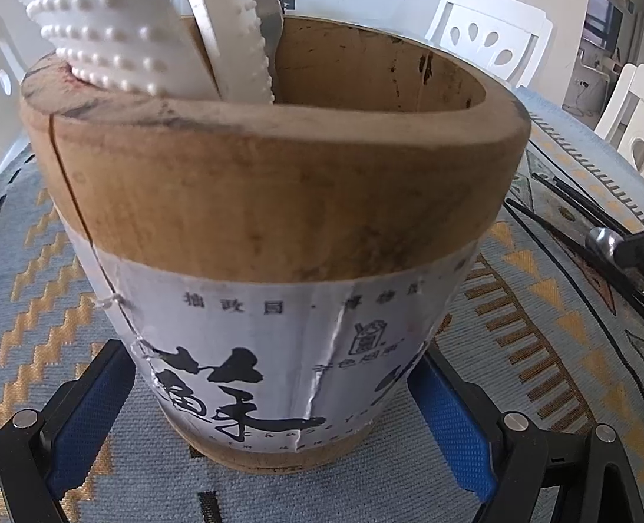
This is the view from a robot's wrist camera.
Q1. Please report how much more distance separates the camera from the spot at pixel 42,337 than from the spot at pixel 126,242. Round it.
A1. 3 inches

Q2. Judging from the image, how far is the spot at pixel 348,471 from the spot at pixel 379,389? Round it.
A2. 2 inches

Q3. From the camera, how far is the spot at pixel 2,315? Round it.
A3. 5 inches

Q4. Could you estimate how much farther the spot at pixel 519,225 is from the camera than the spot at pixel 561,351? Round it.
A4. 3 inches

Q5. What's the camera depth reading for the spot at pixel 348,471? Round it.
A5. 5 inches

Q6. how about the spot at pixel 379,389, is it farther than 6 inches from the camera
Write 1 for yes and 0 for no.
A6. 0

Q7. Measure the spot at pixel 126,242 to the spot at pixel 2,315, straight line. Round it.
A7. 6 inches

